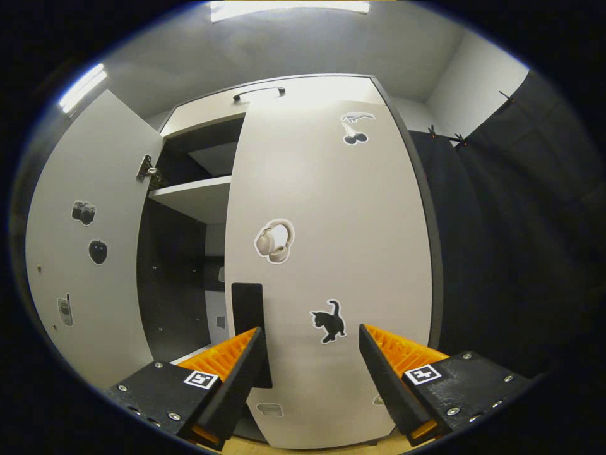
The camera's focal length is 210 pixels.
**From this vantage point, how far off is the spot at [479, 260]?
A. 56.7 centimeters
B. 26.0 centimeters**
A.

**What is the Euclidean distance between the spot at [167, 180] and the spot at [276, 251]?
A. 35.6 centimeters
B. 77.0 centimeters**
A.

**What's the depth to the spot at [260, 213]?
A. 37.8 centimeters
B. 15.1 centimeters
C. 9.6 centimeters
D. 23.9 centimeters**
D.

**dist the spot at [313, 106] to the spot at [432, 268]?
A. 19.1 centimeters
B. 33.8 centimeters
C. 106.5 centimeters
D. 60.0 centimeters**
B.

**Between the spot at [313, 106] and the spot at [432, 268], which is at greater depth?
A. the spot at [313, 106]
B. the spot at [432, 268]**
A.

**90 centimeters: is the spot at [450, 340] farther than that from the camera?
A. No
B. Yes**
A.

